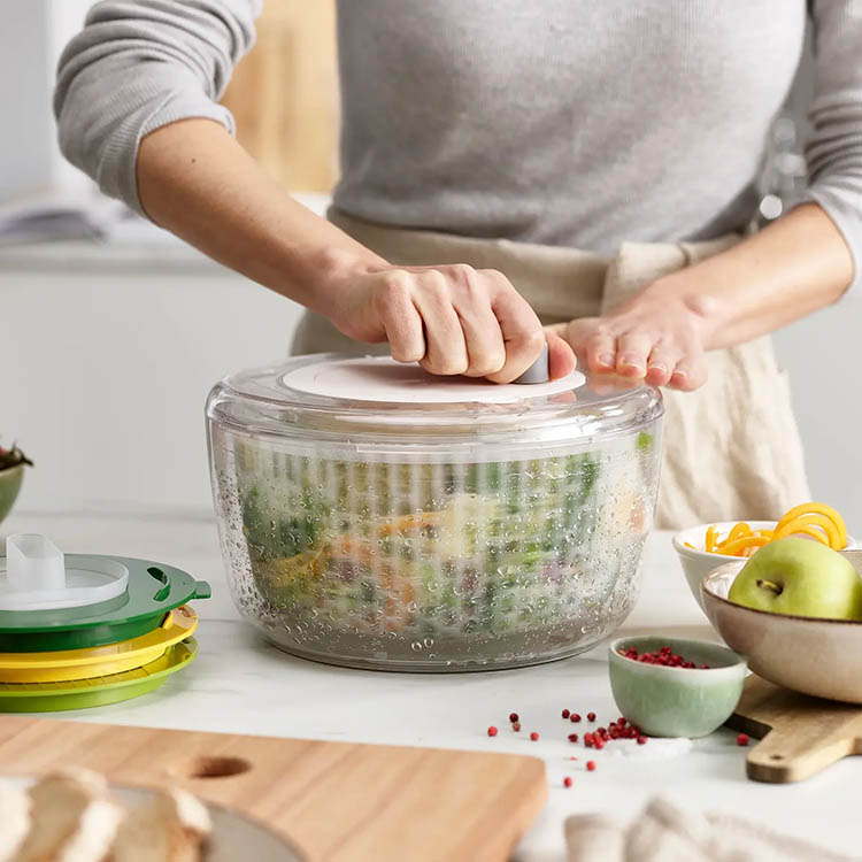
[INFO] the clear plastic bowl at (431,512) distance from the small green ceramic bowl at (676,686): 17.6cm.
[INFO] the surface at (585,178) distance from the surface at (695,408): 21.2cm.
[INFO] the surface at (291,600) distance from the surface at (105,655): 11.9cm.
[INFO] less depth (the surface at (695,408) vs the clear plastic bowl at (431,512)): The clear plastic bowl at (431,512).
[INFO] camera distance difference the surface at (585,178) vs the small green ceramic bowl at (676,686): 59.5cm.
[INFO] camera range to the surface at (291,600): 120.3cm.
